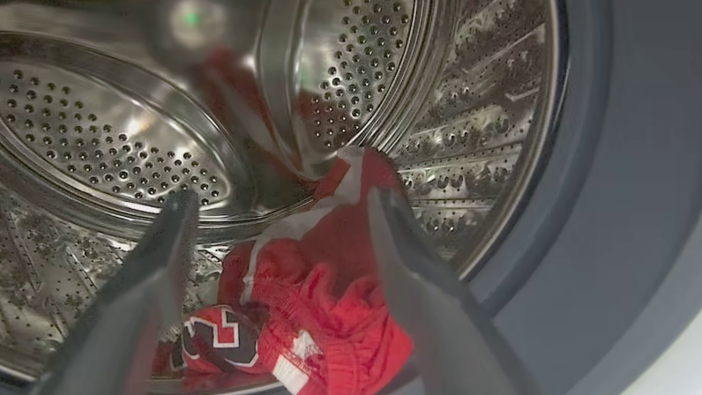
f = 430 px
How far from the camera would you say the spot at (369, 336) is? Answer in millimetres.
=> 249 millimeters
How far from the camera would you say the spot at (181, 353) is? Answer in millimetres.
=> 287 millimeters
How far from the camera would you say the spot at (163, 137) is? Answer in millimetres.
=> 471 millimeters
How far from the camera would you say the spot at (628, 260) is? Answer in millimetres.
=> 171 millimeters
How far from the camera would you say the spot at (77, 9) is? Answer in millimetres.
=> 363 millimeters
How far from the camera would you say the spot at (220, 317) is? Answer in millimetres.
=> 289 millimeters
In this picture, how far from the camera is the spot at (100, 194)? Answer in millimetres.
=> 485 millimeters
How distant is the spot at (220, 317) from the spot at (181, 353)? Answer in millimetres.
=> 36 millimeters
